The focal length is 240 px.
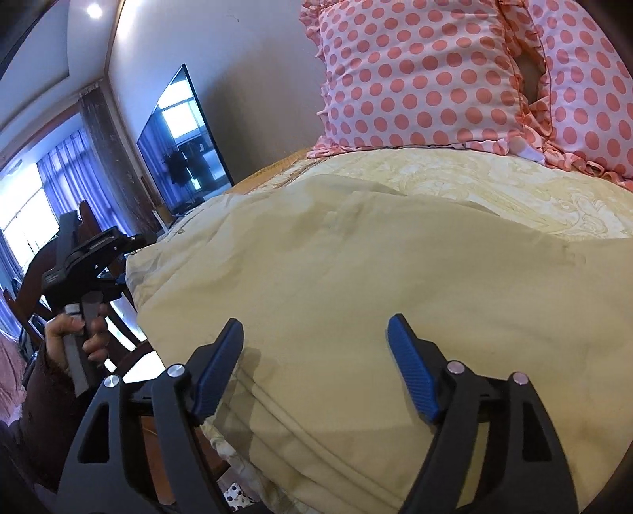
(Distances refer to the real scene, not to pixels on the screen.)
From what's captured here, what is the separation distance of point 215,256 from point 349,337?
0.164 m

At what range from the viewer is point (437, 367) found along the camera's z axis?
73mm

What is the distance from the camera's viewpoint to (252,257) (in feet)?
0.683

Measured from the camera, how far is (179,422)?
48 mm

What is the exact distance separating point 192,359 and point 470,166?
347mm

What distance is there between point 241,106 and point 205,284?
88.0 cm

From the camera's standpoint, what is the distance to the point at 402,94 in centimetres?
34.3

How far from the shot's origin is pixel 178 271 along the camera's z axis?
23.0 centimetres

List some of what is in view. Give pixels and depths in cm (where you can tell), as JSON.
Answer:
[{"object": "dark screen", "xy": [186, 134], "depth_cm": 84.7}, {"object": "wooden chair", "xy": [40, 269]}, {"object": "pants", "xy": [355, 284], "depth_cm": 15.3}]

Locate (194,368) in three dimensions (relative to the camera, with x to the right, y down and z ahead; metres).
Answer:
(-0.045, 0.040, 0.074)

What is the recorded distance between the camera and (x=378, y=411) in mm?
86

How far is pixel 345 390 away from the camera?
0.099 meters

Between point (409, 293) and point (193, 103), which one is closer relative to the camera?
point (409, 293)

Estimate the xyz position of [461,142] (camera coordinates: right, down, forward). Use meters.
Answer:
(0.235, -0.190, 0.315)

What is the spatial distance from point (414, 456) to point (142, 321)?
226 mm

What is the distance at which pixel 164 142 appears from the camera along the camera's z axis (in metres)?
1.044

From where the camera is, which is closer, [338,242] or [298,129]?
[338,242]

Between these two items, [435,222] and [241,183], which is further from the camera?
[241,183]
